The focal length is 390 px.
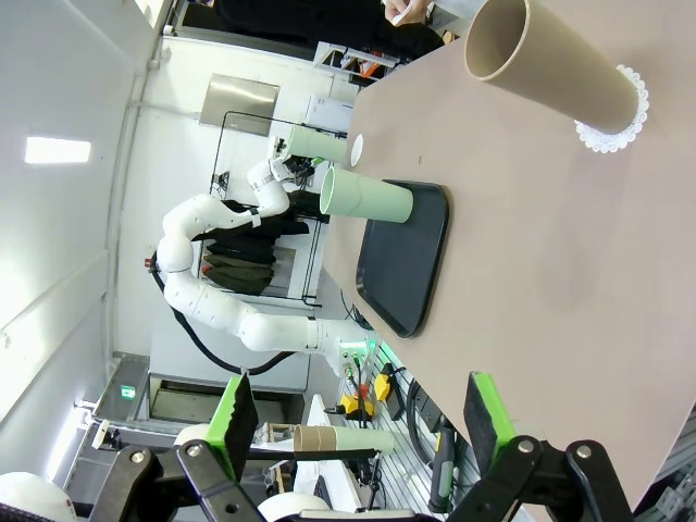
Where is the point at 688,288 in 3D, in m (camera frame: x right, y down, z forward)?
(0.261, 0.012, 0.224)

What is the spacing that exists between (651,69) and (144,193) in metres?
4.63

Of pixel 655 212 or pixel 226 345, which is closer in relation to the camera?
pixel 655 212

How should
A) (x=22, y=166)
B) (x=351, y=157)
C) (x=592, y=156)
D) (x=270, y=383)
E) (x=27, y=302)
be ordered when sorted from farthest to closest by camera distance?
(x=270, y=383)
(x=27, y=302)
(x=22, y=166)
(x=351, y=157)
(x=592, y=156)

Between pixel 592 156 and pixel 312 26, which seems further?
pixel 312 26

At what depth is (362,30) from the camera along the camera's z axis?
6.945ft

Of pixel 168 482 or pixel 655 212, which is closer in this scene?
pixel 168 482

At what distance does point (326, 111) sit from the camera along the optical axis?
4143 mm

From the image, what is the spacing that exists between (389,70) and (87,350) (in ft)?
13.66

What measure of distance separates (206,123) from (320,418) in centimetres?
371.0

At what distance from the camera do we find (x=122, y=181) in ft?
12.32

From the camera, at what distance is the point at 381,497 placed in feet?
3.04

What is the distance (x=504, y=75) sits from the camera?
0.815 feet

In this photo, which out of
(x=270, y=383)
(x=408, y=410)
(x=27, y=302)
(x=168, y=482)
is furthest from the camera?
(x=270, y=383)

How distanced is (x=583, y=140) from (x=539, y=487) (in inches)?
14.89

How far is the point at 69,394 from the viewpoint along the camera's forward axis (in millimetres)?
2999

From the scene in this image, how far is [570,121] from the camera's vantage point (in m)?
0.36

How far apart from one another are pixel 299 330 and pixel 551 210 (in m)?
0.86

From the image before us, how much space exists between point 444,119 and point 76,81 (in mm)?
2968

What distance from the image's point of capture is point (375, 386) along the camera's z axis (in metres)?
1.02

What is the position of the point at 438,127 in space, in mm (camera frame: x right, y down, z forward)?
(157, -259, 661)

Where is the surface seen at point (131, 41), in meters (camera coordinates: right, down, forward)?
(-2.137, -2.246, 2.943)

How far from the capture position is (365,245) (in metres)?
0.92
